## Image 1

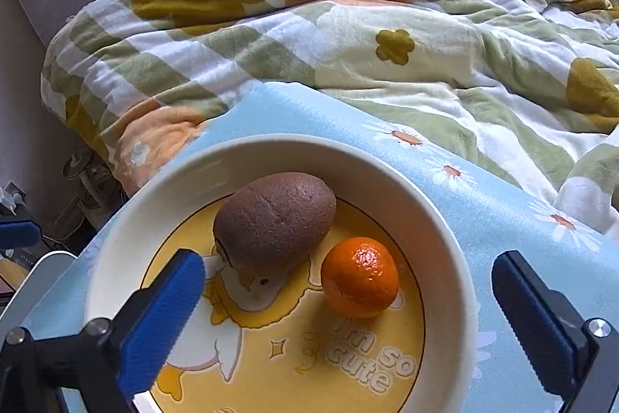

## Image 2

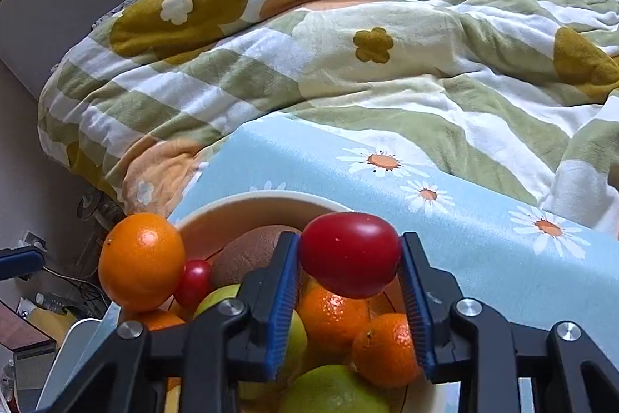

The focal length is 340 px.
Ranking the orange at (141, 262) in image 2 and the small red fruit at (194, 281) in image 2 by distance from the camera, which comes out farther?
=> small red fruit
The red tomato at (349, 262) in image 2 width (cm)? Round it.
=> 3
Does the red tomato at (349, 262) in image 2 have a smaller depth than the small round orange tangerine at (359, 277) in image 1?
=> Yes
